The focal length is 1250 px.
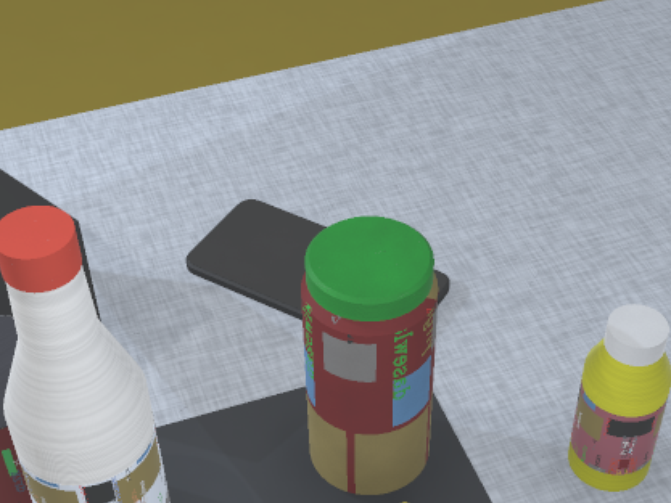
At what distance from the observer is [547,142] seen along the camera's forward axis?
0.882 metres

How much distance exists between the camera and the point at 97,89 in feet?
7.043

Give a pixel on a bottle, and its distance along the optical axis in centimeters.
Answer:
(84,431), 50.9 centimeters

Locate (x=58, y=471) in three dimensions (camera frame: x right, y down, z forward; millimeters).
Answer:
(-115, 92, 521)

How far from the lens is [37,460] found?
0.520 meters

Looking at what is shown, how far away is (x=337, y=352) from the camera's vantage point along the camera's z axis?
58.3cm

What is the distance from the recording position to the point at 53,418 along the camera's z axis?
505 millimetres

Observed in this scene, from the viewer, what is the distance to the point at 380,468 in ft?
2.090

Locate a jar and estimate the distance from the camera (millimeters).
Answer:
[369,352], 577 millimeters

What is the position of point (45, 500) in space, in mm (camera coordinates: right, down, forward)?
(-125, 108, 541)

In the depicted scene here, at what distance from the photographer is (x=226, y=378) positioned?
0.724 metres

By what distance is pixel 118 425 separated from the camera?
1.692ft
